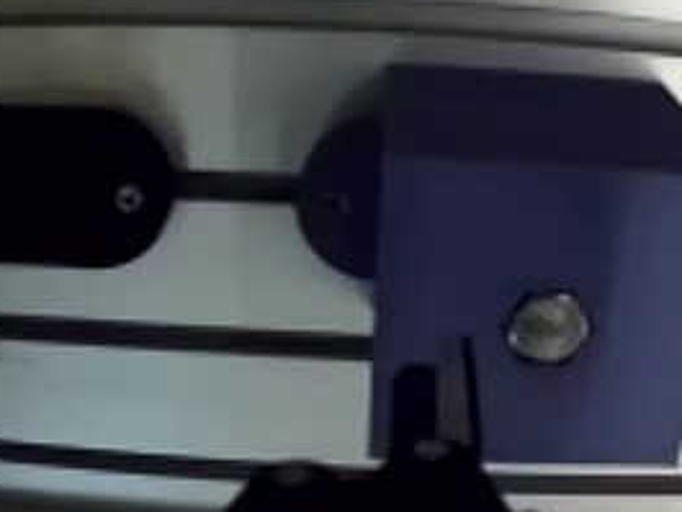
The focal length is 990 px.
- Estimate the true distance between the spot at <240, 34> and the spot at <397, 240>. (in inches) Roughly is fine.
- As the crow flies, the spot at <240, 34> to the spot at <397, 240> is 3 in.
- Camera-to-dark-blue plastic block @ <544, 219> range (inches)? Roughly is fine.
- The estimated depth of the dark-blue plastic block @ <544, 219> from the camera is 8 in.
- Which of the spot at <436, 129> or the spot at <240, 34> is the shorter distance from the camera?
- Between the spot at <436, 129> and the spot at <240, 34>, the one more in the foreground is the spot at <436, 129>.
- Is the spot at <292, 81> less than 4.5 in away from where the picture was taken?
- no
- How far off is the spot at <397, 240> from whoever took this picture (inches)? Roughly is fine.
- The distance from the camera to the spot at <397, 240> is 8 in.
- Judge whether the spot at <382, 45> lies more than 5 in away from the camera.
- yes
